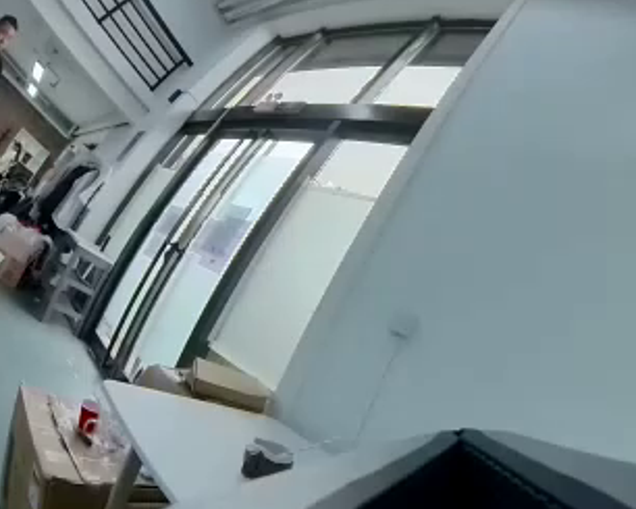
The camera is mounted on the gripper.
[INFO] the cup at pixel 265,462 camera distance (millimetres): 551
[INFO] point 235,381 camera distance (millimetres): 1182
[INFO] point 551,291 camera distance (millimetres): 858
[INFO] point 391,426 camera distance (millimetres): 944
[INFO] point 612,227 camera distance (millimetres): 828
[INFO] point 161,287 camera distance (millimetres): 2553
